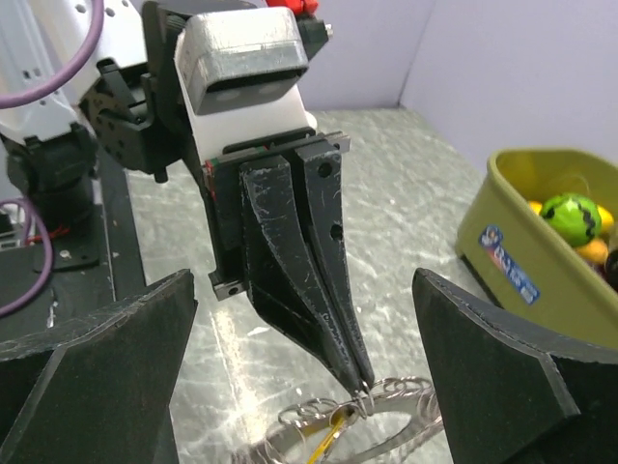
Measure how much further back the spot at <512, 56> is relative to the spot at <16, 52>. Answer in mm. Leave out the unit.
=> 387
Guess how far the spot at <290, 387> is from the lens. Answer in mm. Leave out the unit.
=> 425
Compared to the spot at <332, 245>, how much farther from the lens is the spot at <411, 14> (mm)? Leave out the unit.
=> 671
